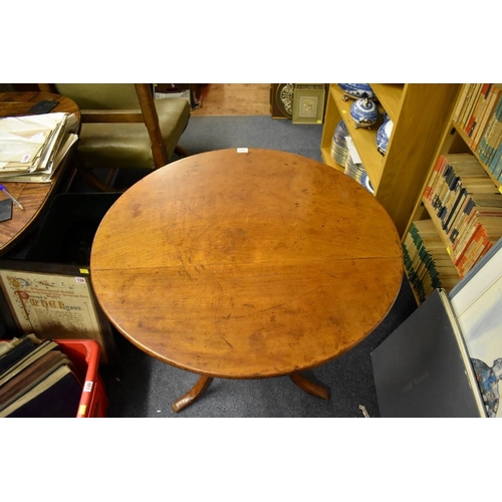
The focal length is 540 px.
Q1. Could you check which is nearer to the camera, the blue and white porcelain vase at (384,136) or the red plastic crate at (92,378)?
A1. The red plastic crate.

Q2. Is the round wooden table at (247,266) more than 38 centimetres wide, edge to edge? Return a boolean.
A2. True

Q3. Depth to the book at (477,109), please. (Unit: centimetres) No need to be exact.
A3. About 165 centimetres.

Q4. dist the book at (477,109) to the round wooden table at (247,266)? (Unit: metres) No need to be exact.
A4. About 0.87 metres.

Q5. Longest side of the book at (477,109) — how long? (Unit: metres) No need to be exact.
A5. About 0.19 metres.

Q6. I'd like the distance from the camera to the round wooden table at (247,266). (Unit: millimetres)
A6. About 1450 millimetres.

